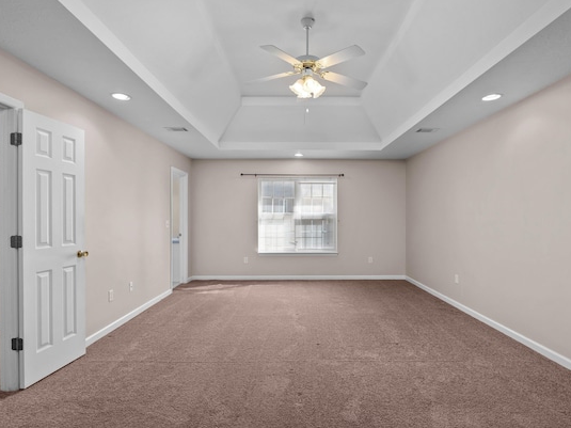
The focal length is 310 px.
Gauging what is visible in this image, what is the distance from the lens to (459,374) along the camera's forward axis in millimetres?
2469

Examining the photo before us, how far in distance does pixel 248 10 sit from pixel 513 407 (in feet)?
12.3

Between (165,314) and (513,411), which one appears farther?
(165,314)

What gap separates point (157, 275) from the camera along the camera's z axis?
4.76m

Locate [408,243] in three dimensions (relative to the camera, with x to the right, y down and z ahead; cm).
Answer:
(248, 60, 614)

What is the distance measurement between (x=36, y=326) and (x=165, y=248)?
2.61m

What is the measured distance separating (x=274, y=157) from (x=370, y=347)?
13.2ft

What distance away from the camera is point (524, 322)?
3.04 metres

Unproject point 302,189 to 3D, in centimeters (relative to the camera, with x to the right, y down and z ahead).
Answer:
(36, -50, 630)

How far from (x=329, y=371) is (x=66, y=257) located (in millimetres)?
2434

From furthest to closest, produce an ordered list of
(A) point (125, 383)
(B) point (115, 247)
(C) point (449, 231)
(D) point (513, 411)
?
1. (C) point (449, 231)
2. (B) point (115, 247)
3. (A) point (125, 383)
4. (D) point (513, 411)

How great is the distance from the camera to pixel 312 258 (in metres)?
6.30

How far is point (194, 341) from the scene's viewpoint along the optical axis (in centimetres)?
324

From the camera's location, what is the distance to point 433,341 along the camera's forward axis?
3155 millimetres

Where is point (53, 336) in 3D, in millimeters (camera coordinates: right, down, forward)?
(-1900, 1010, 2599)

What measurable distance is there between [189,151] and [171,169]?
0.51 m

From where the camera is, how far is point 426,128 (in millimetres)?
4104

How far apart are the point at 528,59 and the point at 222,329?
3.80 meters

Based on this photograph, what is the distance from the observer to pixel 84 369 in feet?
8.70

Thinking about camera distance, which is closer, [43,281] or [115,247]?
[43,281]

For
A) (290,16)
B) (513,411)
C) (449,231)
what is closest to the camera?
(513,411)

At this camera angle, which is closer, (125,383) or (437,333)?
(125,383)

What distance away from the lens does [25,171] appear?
7.76ft
